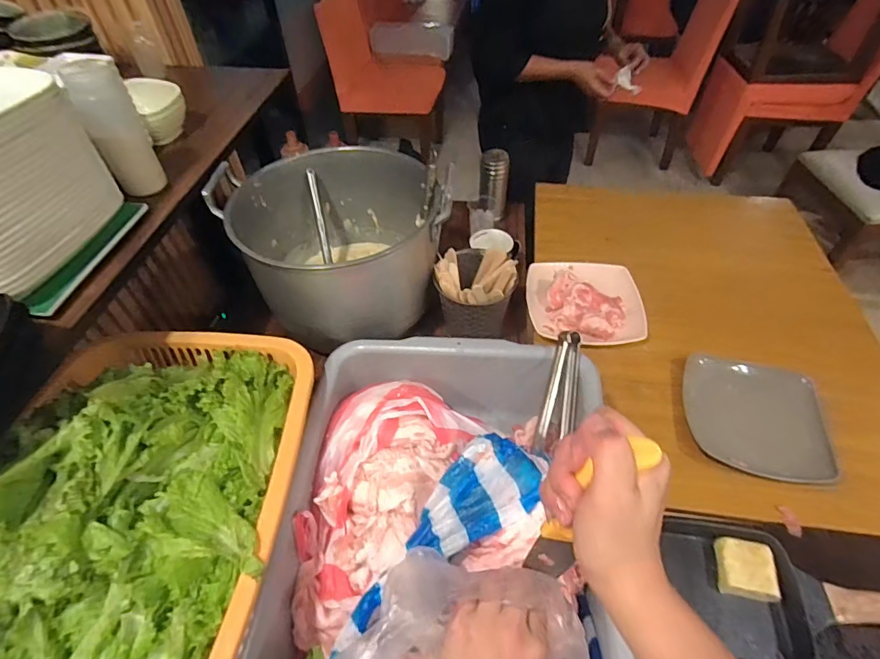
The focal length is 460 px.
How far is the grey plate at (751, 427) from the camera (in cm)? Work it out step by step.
Edge pixels: (683, 412), (830, 438)
True span ~ 22.7 cm
Span in pixels = sqrt((830 - 683)**2 + (438 - 412)**2) = 149 px
Depth = focal length * true span / span in pixels = 460 * 22.7 / 149 = 70.1 cm
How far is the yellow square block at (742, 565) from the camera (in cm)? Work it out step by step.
Edge pixels: (717, 569), (776, 569)
True span ~ 7.4 cm
Span in pixels = 776 - 717 = 59 px
Depth = focal length * true span / span in pixels = 460 * 7.4 / 59 = 57.7 cm
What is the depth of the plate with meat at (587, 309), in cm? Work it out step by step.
Edge pixels: (527, 304), (644, 304)
True span ~ 21.9 cm
Span in pixels = 644 - 527 = 117 px
Depth = focal length * true span / span in pixels = 460 * 21.9 / 117 = 86.1 cm
